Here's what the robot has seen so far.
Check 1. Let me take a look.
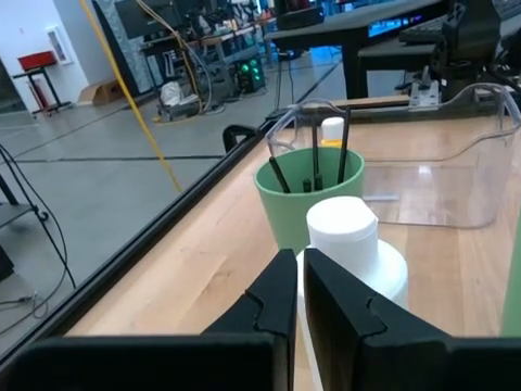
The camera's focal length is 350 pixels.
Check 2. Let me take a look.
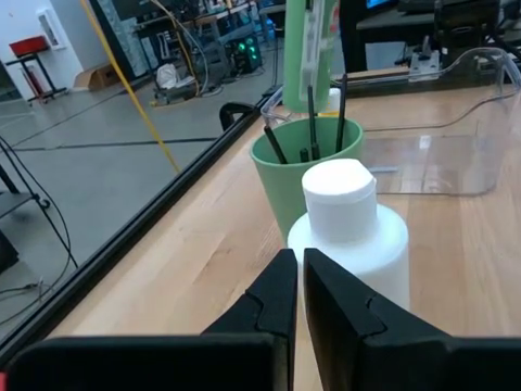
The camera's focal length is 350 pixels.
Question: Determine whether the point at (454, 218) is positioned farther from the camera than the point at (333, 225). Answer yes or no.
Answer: yes

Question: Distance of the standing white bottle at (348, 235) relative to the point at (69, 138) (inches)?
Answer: 187.3

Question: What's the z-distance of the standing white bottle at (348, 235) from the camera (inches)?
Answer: 5.2

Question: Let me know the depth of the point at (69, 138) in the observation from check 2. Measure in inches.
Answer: 166.1

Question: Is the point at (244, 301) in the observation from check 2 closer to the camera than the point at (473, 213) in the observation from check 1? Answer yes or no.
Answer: yes

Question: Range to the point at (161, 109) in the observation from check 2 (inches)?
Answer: 170.3

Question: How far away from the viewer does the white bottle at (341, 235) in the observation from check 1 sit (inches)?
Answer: 5.1

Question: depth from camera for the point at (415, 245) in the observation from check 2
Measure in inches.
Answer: 12.5

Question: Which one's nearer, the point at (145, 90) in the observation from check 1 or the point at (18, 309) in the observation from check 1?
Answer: point at (18, 309) in the observation from check 1

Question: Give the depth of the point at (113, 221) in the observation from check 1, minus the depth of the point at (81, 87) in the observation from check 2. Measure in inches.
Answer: -134.3

